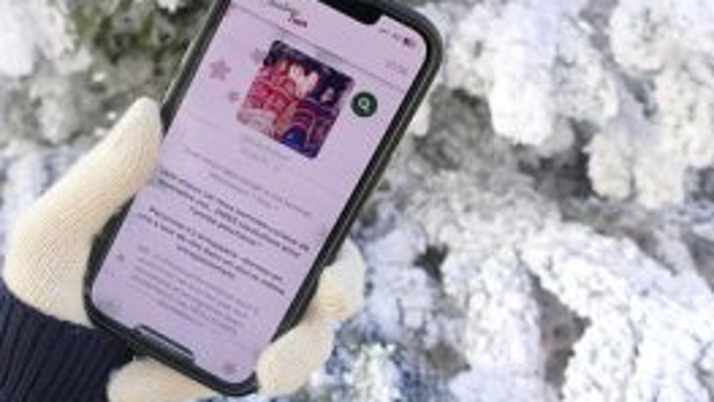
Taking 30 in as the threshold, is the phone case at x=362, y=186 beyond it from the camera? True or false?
false

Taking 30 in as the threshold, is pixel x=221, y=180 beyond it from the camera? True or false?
false

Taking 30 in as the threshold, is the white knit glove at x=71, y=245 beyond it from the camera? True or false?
false

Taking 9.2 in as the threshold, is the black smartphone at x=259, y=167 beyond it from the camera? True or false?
true

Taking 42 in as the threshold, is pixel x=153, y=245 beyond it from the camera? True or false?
false

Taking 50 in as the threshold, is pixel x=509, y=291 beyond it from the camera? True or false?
false

